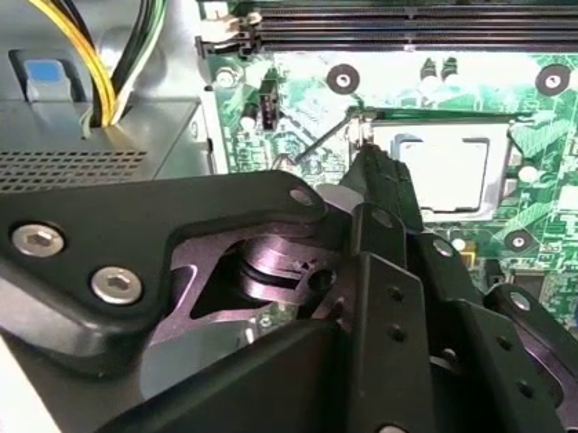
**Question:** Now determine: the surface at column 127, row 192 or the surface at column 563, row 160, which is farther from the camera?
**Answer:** the surface at column 563, row 160

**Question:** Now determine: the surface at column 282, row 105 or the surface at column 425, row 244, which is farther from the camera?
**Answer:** the surface at column 282, row 105

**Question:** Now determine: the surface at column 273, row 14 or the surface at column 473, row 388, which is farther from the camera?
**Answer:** the surface at column 273, row 14

